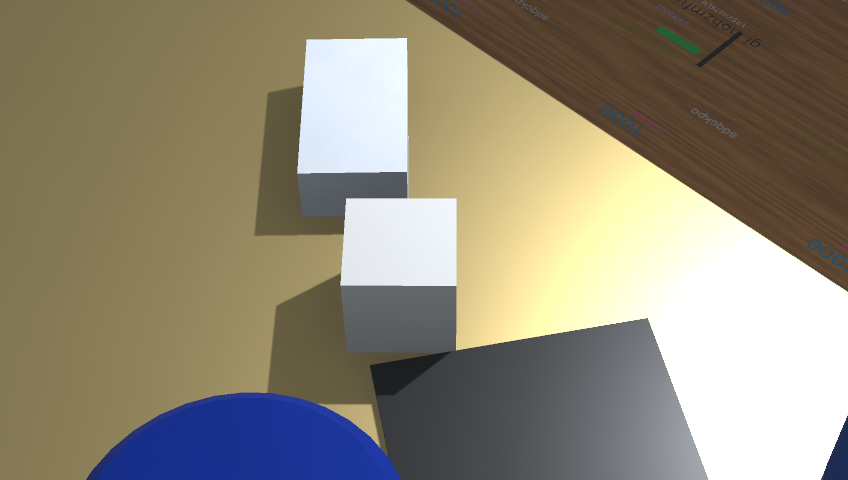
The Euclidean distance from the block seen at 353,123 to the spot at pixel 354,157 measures 1.6 cm.
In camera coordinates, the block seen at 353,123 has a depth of 47.6 cm.
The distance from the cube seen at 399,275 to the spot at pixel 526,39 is 112.2 cm.
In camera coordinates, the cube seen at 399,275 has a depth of 41.6 cm.
